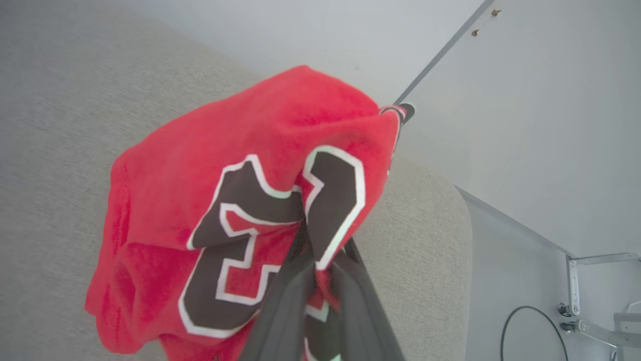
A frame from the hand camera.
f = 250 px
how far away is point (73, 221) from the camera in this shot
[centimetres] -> Its depth is about 19.2 centimetres.
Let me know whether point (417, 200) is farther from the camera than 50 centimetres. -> no
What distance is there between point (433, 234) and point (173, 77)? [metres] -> They're about 0.379 metres apart.
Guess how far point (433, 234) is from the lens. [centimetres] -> About 33.6 centimetres.
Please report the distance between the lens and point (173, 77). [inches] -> 10.8 inches, roughly.
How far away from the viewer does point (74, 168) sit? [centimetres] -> Around 20.4 centimetres.
